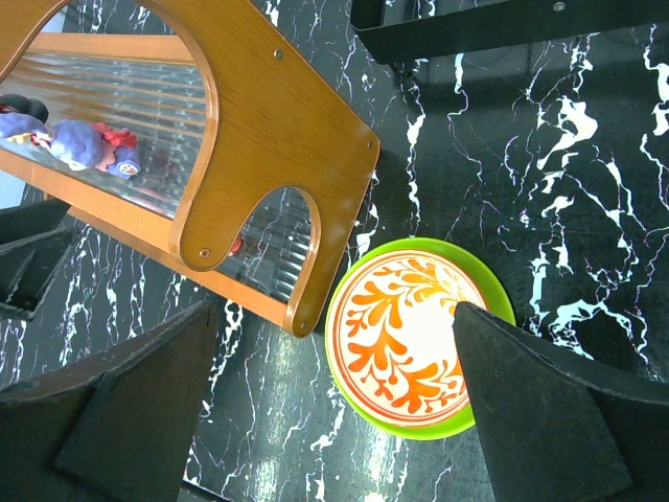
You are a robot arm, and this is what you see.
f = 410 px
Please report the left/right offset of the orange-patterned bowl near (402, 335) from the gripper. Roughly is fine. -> 5 centimetres to the right, more or less.
